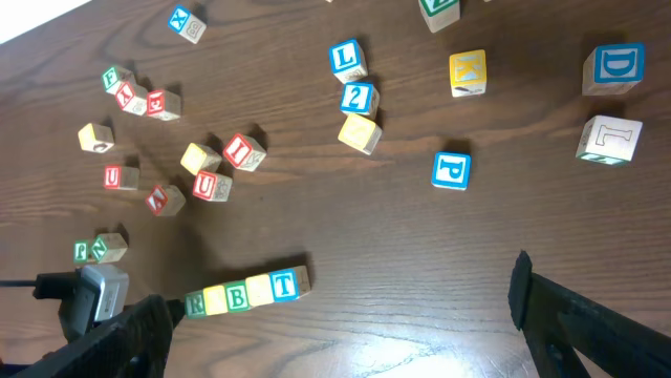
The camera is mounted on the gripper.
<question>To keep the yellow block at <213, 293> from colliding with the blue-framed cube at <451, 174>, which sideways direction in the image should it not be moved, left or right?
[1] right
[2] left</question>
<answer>1</answer>
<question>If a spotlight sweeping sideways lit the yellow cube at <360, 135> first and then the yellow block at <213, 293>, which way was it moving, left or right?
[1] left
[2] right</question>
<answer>1</answer>
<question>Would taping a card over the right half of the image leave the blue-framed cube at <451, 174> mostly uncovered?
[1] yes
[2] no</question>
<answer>2</answer>
